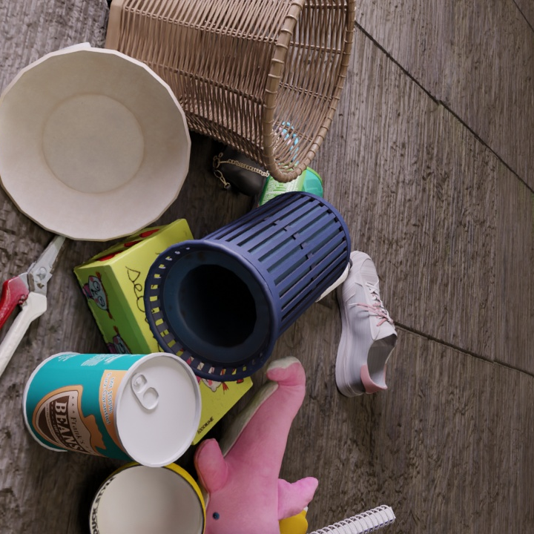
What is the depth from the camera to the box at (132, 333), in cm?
75.5
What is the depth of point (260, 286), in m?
0.660
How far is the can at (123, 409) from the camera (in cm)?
64.7
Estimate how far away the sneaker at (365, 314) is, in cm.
107.9
